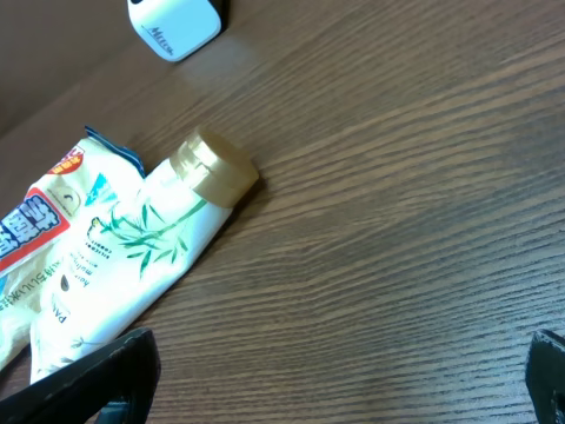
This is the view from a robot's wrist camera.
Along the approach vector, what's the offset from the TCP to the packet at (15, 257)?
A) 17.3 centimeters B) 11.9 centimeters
A)
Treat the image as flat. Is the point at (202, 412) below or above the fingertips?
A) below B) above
A)
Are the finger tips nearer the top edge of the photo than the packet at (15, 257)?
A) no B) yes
A)
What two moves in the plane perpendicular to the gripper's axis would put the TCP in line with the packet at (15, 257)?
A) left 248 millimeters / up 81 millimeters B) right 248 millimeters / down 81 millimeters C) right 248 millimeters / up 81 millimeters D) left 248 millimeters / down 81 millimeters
D)
